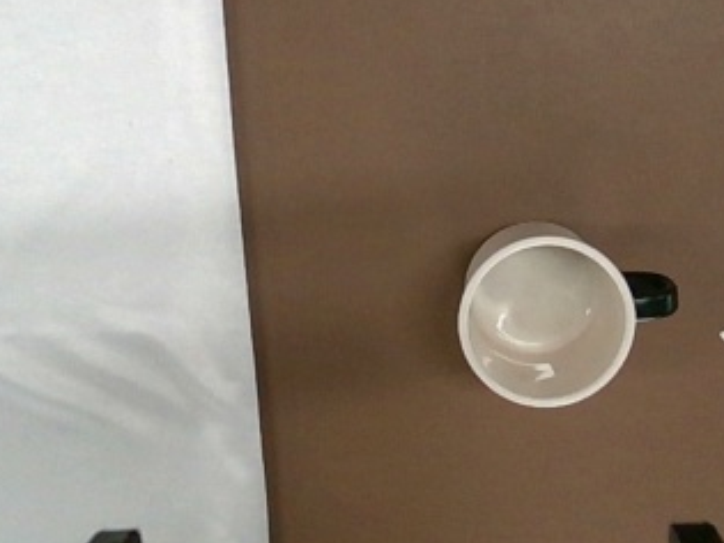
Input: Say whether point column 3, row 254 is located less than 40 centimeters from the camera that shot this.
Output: nope
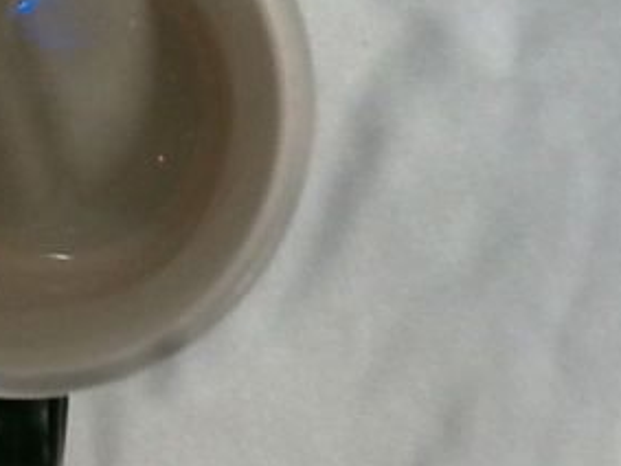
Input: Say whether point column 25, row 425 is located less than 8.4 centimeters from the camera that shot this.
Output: nope
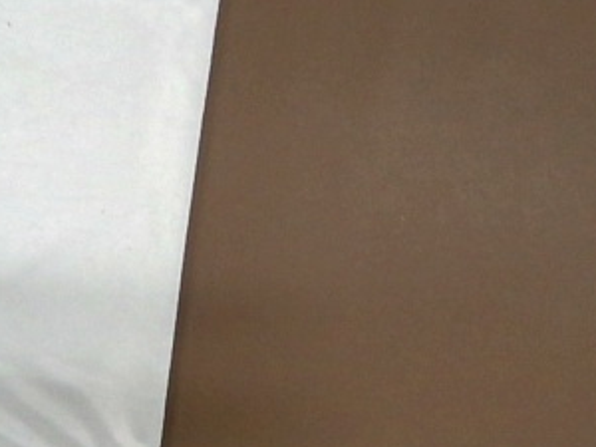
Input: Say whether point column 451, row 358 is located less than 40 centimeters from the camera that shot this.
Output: nope
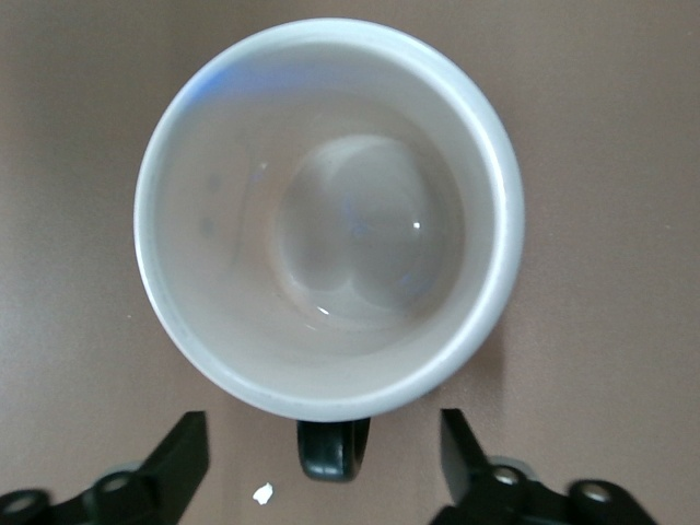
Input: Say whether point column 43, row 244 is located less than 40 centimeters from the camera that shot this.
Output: yep
